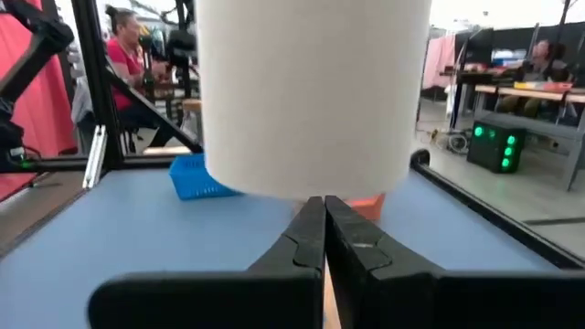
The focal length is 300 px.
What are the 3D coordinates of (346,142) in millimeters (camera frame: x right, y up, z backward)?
(30, 12, -161)

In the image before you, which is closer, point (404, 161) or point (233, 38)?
point (233, 38)

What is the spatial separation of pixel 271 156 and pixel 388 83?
0.07 metres

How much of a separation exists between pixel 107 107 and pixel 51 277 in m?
0.43

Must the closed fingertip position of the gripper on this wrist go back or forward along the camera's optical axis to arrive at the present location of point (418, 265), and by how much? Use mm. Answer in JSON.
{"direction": "back", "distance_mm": 49}

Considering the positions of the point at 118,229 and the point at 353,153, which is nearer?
the point at 353,153

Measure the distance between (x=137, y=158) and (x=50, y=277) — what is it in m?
0.44

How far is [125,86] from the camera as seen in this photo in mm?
684

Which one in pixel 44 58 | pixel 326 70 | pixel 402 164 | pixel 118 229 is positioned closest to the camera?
pixel 326 70

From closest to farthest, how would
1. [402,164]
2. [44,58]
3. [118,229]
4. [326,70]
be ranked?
[326,70] < [402,164] < [118,229] < [44,58]

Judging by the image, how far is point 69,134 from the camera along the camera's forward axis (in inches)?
117.09

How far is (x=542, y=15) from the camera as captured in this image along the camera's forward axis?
3187 millimetres

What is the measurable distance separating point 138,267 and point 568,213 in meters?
2.92

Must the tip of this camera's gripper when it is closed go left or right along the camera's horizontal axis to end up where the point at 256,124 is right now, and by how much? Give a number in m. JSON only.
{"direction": "left", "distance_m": 0.030}

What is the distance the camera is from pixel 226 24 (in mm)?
154

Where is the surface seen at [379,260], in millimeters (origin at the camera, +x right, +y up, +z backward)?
(19, -21, -64)

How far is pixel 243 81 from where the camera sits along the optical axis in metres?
0.16

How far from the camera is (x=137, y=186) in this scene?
0.62 meters

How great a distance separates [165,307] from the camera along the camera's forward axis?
0.118 ft

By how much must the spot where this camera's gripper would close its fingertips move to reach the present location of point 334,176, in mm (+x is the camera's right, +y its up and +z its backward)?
(13, 11, -56)

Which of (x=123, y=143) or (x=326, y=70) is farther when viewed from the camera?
(x=123, y=143)

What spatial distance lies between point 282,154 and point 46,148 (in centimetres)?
335.3

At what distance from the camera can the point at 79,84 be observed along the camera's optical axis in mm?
2271

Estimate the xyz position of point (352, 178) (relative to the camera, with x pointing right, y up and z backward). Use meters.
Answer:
(0.034, -0.008, -0.168)

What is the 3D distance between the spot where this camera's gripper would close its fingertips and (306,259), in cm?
4.6

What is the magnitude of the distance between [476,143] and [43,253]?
367.2 centimetres

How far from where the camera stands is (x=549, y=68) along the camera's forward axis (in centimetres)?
311.7
